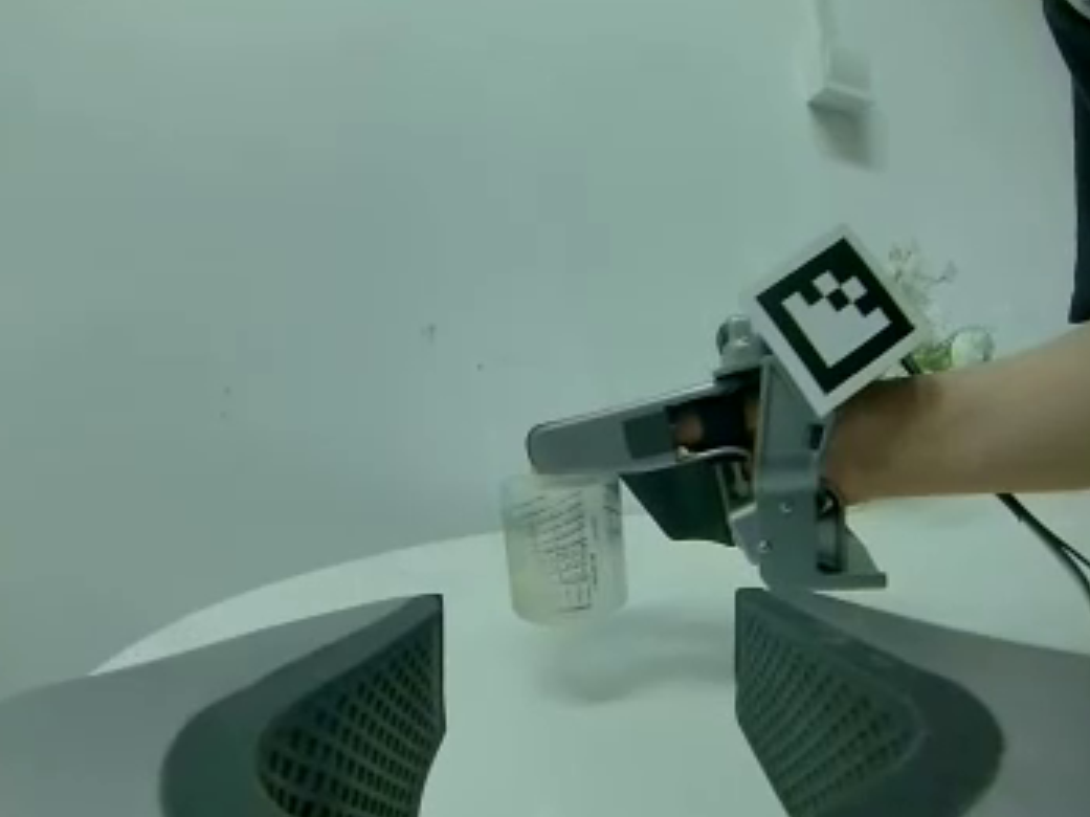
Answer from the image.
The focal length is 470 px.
width across the bottle ... 62 mm
